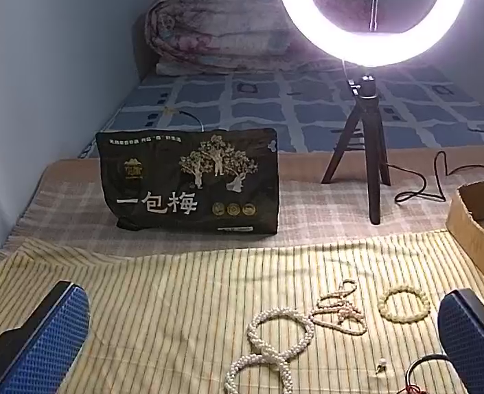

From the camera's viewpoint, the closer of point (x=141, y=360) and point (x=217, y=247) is point (x=141, y=360).
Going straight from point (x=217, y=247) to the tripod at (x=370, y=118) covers 27.3 cm.
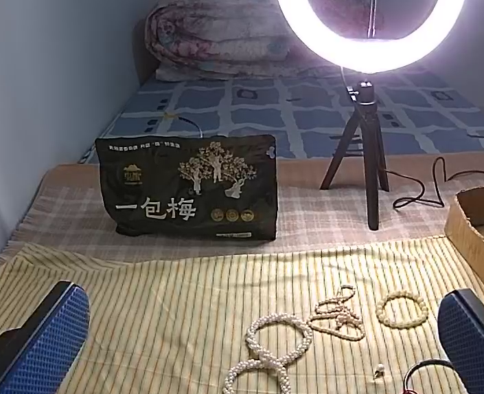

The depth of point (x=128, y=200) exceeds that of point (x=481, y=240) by 12.4 cm.
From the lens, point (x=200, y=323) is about 44.6 cm away.
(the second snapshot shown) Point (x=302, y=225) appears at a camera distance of 59.9 cm.
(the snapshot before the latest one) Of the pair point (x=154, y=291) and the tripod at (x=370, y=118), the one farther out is the tripod at (x=370, y=118).
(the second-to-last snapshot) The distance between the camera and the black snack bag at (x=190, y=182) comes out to 54.8 cm.
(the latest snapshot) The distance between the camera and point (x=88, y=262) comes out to 52.9 cm.
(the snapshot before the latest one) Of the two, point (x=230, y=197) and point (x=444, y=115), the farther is point (x=444, y=115).
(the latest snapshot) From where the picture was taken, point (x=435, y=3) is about 46.6 cm away.
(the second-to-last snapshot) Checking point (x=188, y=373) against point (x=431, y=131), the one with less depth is point (x=188, y=373).
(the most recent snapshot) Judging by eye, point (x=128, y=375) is 38.4 cm from the camera.
